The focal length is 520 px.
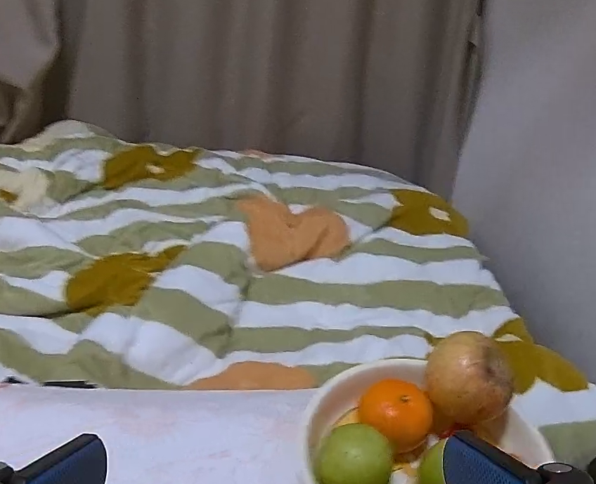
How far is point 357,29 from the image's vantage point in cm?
134.5

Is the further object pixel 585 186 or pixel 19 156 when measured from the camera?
pixel 19 156

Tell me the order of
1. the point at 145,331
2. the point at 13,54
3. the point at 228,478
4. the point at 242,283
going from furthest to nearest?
the point at 13,54 > the point at 242,283 > the point at 145,331 > the point at 228,478

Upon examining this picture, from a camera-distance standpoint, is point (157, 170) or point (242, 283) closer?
point (242, 283)

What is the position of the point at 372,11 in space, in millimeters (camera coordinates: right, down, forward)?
(207, -639, 1343)

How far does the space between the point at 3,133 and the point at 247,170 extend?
0.687 meters

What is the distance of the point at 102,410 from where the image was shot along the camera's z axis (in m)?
0.371

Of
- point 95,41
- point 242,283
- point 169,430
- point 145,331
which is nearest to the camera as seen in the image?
point 169,430

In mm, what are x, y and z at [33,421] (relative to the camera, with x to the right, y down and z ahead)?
(-202, 131, 346)

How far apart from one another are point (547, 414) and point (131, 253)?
0.682 m

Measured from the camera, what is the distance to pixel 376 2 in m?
1.328

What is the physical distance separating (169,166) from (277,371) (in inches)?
28.04

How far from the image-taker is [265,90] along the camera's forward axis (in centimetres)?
138.9

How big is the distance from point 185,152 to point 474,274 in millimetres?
743

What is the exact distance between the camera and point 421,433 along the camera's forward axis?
356mm

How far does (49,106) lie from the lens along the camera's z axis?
4.246 feet

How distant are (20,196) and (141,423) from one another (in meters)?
0.811

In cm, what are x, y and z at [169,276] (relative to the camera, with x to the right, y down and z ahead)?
(-19.1, 4.9, 76.9)

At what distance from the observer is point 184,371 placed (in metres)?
0.658

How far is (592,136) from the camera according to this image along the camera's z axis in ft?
2.939

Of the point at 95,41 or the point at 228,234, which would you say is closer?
the point at 228,234

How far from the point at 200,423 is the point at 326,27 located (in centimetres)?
120.0

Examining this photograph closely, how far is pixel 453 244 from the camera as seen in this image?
3.471 feet
